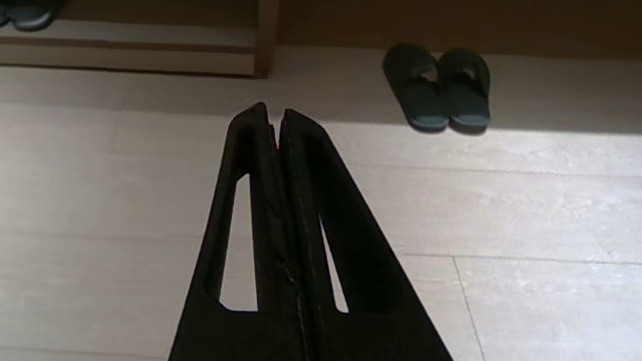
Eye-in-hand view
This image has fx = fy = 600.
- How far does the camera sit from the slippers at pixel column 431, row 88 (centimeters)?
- Approximately 126.4 centimeters
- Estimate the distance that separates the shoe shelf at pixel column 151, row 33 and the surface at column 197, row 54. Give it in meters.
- Approximately 0.105 meters
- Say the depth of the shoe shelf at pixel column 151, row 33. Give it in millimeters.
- Approximately 1187 millimeters
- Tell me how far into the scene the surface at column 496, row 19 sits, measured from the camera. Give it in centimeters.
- Approximately 153.7 centimeters
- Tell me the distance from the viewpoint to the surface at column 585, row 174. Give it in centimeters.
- Approximately 116.1 centimeters
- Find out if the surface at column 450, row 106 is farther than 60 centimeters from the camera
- Yes
